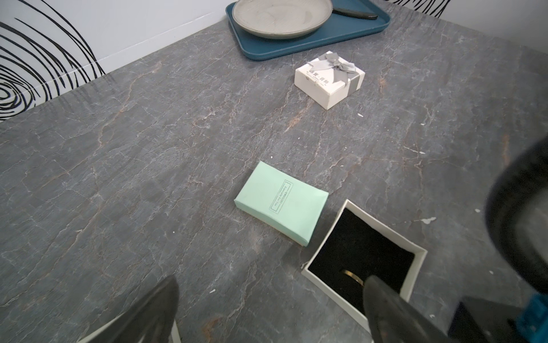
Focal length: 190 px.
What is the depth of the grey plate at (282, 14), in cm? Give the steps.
Real size ≈ 18.3 cm
Edges: (233, 19), (327, 19)
Apparent size = 327 - 233 = 94 px
Depth = focal length × real size / apparent size = 190 × 18.3 / 94 = 37.0 cm
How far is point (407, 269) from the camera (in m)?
0.162
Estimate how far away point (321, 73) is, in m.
0.287
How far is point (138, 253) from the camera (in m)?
0.197
